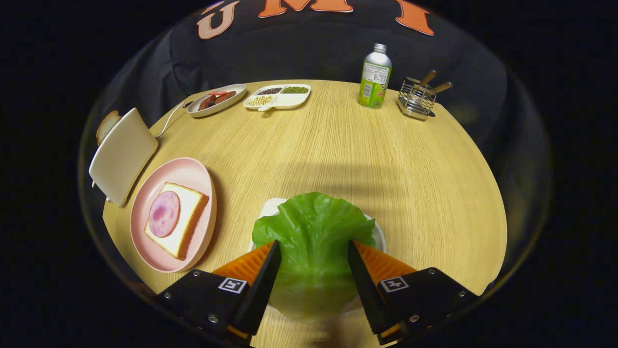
Relative to the camera, is the round wooden table at (340,152) nearer than the white tray at (271,207)? no
Which has more distance from the camera: the spot at pixel (342,240) or the pink plate at (192,167)? Probably the pink plate at (192,167).
Report the depth value at the green bottle at (375,77). It's roughly 25.1 centimeters from the lens.
I need to know: is the spot at pixel (311,133) nearer the camera than the bread slice at (189,212) is? no
So how far away from us is the spot at pixel (196,131) in this picture? Its depth is about 31.4 centimeters.
What distance is the spot at pixel (326,232) from the camera at? Estimated at 13.8 centimeters.
Estimate how far from the lens the green lettuce leaf at (310,227) is. Maybe 14.3 centimeters.
Verify: the spot at pixel (311,190) has smaller depth from the camera than the spot at pixel (308,158). yes
